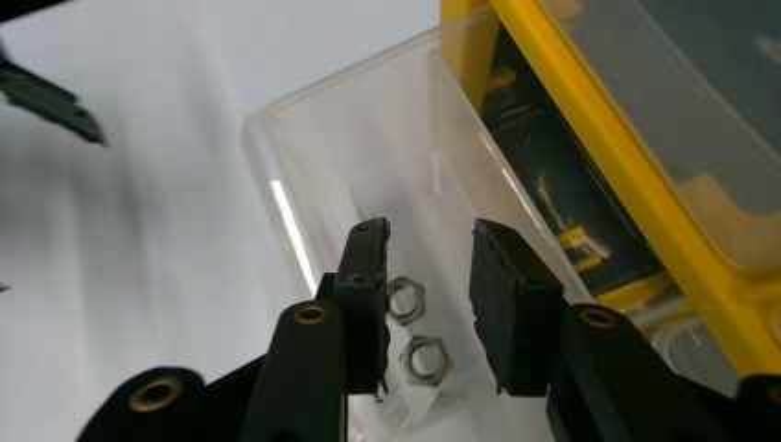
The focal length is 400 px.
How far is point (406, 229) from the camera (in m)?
0.232
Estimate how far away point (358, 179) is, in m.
0.244
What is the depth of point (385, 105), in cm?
17.2
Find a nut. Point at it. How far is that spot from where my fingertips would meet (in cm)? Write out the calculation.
Where the fingertips would meet: pixel (421, 251), depth ~ 11.2 cm
Nut: pixel (419, 378), depth ~ 17.0 cm
Forward = object depth - fingertip depth = 17.0 - 11.2 = 5.8 cm
Right of the fingertips ~ 0.4 cm
Down from the fingertips ~ 5.8 cm
Straight-line distance = sqrt(forward**2 + right**2 + down**2) = sqrt(5.8**2 + 0.4**2 + 5.8**2) = 8.2 cm
